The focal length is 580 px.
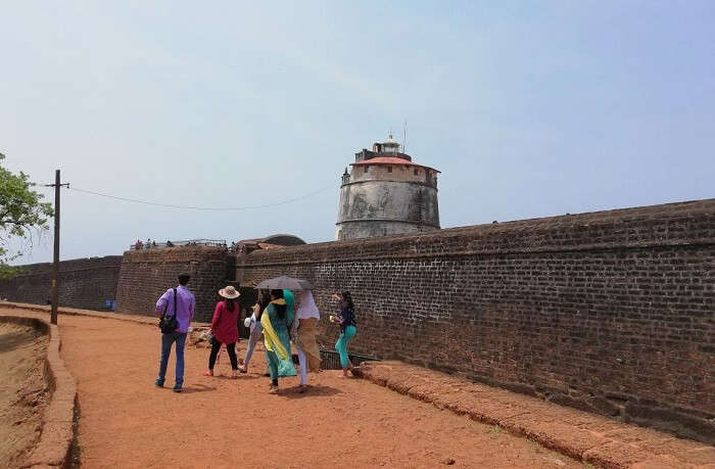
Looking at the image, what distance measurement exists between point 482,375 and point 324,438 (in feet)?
15.0

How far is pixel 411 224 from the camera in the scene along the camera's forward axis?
32250 mm

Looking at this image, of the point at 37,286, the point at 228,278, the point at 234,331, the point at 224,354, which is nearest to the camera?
the point at 234,331

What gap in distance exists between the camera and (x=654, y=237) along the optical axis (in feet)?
23.9

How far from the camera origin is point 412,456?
550 centimetres

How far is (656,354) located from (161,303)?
20.8 ft

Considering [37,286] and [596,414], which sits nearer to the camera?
[596,414]

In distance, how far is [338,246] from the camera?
49.8 feet

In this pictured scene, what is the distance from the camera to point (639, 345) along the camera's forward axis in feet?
24.1

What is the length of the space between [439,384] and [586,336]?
2.21 metres

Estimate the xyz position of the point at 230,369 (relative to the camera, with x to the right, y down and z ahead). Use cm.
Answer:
(-216, 229, 993)

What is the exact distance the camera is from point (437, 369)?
35.7ft

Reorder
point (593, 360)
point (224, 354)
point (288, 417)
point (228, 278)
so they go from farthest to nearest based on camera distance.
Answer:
point (228, 278), point (224, 354), point (593, 360), point (288, 417)

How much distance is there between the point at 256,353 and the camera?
13055 millimetres

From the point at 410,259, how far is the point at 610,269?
5.01 metres

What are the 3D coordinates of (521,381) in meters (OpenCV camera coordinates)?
(2.52, 2.26, 8.98)

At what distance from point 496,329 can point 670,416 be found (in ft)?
10.1

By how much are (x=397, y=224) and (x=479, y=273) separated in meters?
22.1

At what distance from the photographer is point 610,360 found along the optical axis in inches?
302

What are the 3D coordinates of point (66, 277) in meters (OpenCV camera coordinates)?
(-16.73, 2.47, 33.66)

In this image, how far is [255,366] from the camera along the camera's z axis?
35.5ft

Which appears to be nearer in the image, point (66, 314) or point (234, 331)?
point (234, 331)

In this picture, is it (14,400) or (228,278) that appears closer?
(14,400)
